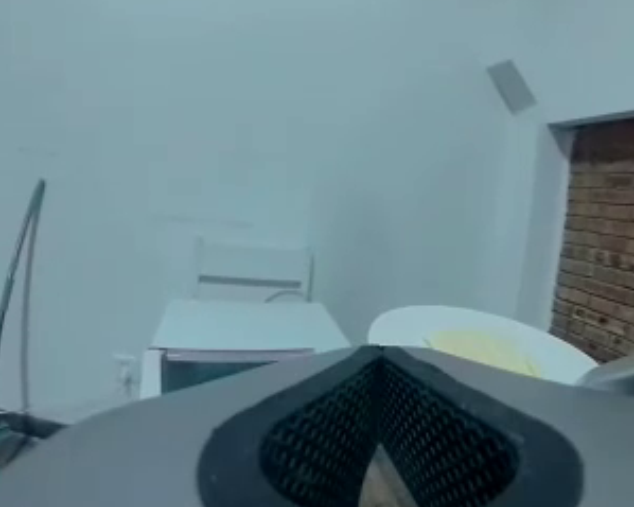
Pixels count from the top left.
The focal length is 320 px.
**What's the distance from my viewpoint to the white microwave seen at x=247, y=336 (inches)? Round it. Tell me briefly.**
Roughly 29 in from the viewpoint.

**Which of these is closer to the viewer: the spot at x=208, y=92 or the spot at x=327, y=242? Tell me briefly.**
It's the spot at x=208, y=92.

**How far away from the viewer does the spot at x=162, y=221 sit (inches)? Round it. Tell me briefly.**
It's about 36 in away.

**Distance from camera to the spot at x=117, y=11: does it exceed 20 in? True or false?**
true

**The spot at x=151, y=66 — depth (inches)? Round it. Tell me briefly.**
Estimated at 32 in.

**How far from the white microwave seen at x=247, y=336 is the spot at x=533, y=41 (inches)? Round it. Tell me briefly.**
Roughly 55 in in a straight line.

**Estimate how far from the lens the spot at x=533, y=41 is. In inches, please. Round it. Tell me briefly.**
The camera is 34 in from the spot at x=533, y=41.

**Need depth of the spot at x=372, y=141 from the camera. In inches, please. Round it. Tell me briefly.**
It's roughly 39 in from the lens.

